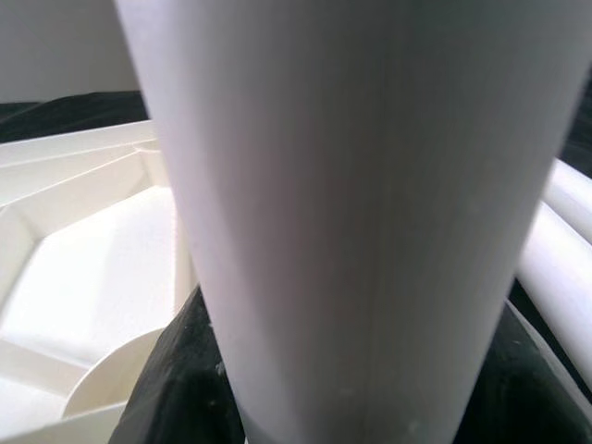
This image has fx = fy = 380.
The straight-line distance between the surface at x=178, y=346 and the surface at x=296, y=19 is 5.2 cm.
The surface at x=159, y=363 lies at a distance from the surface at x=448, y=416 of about 4.8 cm.
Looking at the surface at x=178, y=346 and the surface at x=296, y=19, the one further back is the surface at x=178, y=346.
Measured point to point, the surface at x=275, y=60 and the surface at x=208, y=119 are 1.1 cm apart.
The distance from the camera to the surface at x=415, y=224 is 4.8 cm.
